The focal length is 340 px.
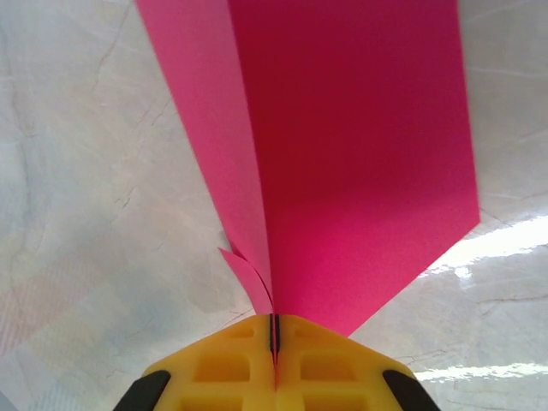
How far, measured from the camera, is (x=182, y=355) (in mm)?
69

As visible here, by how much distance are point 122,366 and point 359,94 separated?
0.881 feet

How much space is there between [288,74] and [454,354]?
11.6 centimetres

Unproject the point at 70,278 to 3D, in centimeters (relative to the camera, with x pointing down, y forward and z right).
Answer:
(5.0, 23.2, -13.9)

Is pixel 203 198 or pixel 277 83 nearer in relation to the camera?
pixel 277 83

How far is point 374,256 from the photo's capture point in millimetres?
115

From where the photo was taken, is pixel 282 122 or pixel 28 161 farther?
pixel 28 161

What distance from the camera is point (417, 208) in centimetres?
10.2

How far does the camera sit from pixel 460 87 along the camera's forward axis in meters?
0.086

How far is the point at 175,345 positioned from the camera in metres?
0.210

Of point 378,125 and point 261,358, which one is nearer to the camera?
point 261,358

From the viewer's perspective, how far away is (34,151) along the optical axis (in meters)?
0.184

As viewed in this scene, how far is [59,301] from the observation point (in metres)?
0.258

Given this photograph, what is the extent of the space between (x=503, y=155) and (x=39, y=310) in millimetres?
339

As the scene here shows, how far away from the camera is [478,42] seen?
8.2cm

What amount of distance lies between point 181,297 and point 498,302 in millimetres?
146

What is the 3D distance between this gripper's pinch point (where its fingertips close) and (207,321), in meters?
0.101

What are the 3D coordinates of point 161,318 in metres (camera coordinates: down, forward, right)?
(0.068, 0.203, -0.066)

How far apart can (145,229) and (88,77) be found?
0.243ft

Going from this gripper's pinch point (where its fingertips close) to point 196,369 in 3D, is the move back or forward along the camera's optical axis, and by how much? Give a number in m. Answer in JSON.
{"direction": "back", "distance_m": 0.028}

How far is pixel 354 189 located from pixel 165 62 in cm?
8.1

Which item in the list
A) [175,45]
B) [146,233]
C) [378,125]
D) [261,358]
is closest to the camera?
[261,358]

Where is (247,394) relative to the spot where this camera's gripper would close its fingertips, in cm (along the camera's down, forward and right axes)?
(-0.3, -3.7, -0.5)

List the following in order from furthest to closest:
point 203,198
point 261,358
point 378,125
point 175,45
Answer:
point 203,198, point 175,45, point 378,125, point 261,358

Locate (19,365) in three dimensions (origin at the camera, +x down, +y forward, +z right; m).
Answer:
(0.182, 0.383, -0.288)

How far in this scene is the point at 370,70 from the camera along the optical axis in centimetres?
8.8

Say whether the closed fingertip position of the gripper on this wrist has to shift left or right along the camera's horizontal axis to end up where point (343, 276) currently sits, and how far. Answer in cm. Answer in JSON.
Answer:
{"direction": "right", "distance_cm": 2.5}
